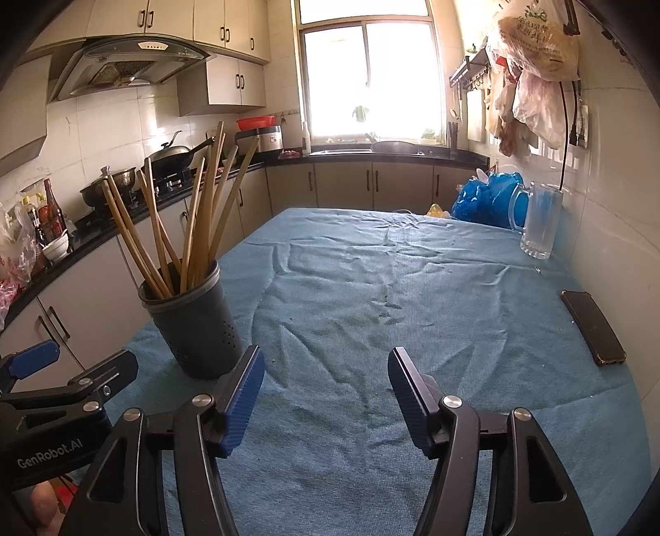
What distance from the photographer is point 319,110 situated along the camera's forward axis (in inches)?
71.40

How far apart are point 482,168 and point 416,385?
61.45 inches

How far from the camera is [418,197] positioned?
1393mm

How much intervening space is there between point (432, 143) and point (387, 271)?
5.993ft

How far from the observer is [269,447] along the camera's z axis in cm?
16.8

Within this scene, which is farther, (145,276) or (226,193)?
(226,193)

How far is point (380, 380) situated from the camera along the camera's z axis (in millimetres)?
220

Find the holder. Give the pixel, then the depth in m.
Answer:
(194, 326), 0.193 m

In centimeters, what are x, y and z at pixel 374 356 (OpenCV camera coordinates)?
(5.0, 7.2, 24.6)

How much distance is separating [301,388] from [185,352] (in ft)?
0.37

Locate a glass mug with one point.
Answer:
[538,219]

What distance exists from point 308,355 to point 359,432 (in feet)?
0.33

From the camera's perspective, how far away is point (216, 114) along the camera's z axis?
1.60 m

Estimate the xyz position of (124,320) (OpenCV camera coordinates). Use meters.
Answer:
(-0.781, 0.137, 0.753)

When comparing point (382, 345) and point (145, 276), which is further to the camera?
point (382, 345)

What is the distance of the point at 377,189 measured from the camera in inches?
57.19

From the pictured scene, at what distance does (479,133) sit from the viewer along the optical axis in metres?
1.16

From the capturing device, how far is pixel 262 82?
1637 mm

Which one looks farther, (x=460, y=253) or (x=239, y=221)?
(x=239, y=221)

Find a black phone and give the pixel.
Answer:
(592, 326)
